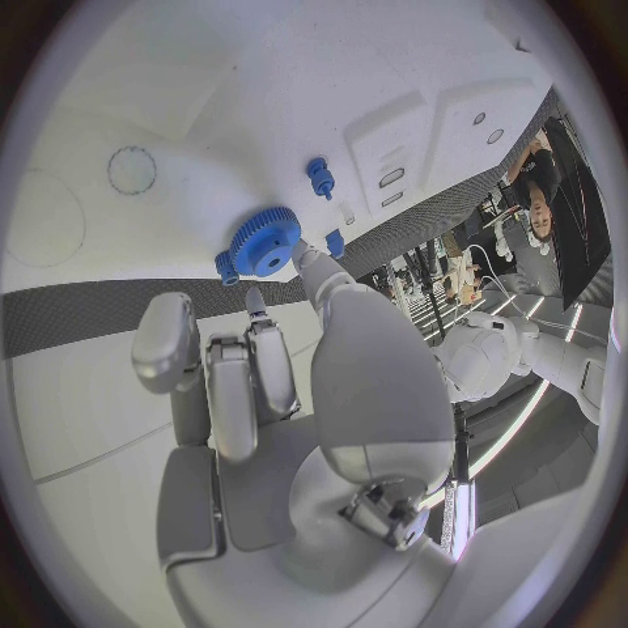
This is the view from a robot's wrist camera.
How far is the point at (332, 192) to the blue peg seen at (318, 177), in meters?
0.040 meters
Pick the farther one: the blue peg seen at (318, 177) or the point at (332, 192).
the point at (332, 192)
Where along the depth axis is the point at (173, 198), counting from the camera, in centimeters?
7.2 centimeters
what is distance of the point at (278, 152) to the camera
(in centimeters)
8.0 centimeters
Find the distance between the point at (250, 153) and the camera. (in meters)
0.074 meters
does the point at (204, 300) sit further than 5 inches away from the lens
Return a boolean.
true
